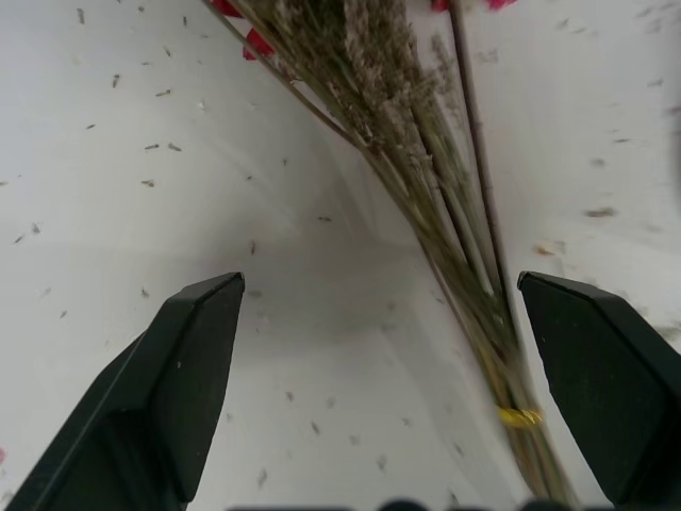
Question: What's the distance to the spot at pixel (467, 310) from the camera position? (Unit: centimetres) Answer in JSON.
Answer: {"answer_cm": 13.0}

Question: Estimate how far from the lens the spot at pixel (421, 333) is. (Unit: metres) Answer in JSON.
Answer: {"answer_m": 0.131}

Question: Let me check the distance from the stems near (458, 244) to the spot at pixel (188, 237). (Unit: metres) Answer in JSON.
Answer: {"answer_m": 0.081}

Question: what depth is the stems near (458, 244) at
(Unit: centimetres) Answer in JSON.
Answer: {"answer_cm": 12.9}

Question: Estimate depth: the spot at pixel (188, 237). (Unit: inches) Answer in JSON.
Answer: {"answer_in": 4.9}

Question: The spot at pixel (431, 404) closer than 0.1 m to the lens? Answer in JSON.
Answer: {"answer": false}

